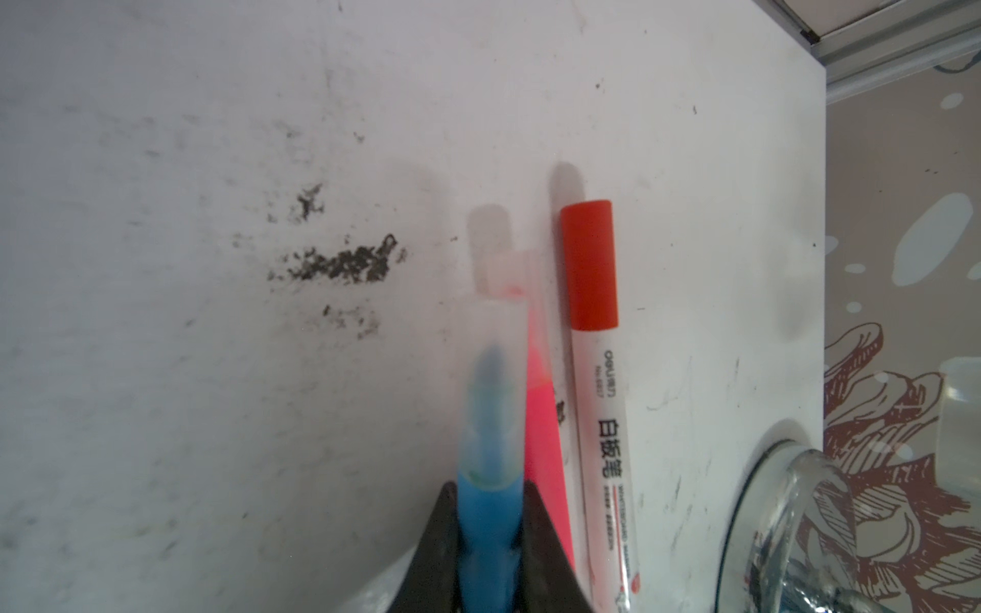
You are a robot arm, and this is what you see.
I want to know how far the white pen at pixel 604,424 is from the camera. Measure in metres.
0.111 metres
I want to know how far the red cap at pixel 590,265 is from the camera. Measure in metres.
0.108 metres
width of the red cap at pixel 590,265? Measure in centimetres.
1.6 centimetres
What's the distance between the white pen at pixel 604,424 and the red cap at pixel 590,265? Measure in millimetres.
48 millimetres
